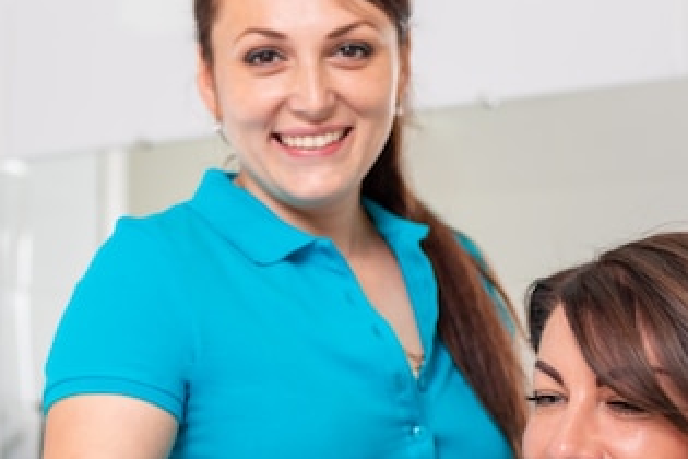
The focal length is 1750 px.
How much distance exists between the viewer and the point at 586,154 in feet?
6.68

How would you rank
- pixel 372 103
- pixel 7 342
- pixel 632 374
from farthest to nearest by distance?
1. pixel 7 342
2. pixel 372 103
3. pixel 632 374

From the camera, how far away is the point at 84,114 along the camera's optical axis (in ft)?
7.79

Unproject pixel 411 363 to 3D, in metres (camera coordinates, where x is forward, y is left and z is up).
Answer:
(1.65, -0.06, -0.13)

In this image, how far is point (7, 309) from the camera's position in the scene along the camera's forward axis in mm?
2362

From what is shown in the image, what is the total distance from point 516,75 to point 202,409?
77 centimetres

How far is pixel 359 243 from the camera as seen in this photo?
1731 mm

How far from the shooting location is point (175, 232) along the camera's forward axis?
1596mm

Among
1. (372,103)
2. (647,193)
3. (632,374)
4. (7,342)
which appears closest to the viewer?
(632,374)

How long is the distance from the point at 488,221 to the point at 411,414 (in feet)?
1.76

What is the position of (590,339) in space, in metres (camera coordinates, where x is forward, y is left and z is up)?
(1.38, -0.19, -0.09)

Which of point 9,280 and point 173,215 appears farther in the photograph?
point 9,280

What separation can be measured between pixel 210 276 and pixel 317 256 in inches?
4.9

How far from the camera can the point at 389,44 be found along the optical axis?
5.36 feet

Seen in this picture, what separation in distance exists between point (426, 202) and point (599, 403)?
785 millimetres

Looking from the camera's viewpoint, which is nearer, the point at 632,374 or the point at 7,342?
the point at 632,374

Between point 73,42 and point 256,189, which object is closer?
point 256,189

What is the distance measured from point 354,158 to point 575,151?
50 cm

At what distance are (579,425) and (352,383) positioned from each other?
0.27 meters

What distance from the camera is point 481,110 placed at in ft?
6.97

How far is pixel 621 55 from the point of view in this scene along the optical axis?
2.06 metres

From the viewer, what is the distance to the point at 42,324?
2339mm

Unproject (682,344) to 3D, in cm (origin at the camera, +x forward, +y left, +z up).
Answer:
(134, -26, -9)
